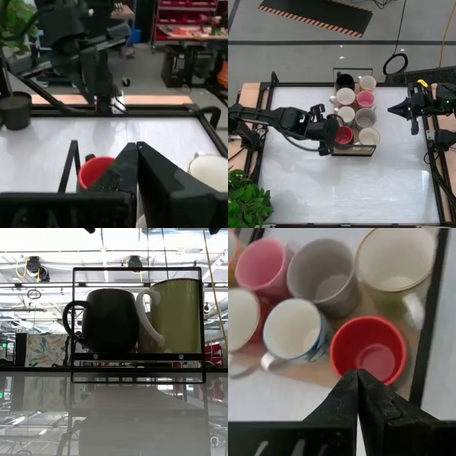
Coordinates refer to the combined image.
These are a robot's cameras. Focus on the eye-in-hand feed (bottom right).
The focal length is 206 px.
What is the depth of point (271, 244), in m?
0.333
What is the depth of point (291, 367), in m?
0.378
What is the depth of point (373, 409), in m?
0.073
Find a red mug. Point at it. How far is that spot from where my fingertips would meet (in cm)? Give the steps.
Where the fingertips would meet: pixel (360, 379), depth ≈ 11.0 cm
Red mug: pixel (368, 352), depth ≈ 29.1 cm
Forward = object depth − fingertip depth = 29.1 − 11.0 = 18.1 cm
Right of the fingertips ≈ 2.8 cm
Down from the fingertips ≈ -0.7 cm
Straight-line distance = √(forward² + right² + down²) = √(18.1² + 2.8² + (-0.7)²) = 18.3 cm
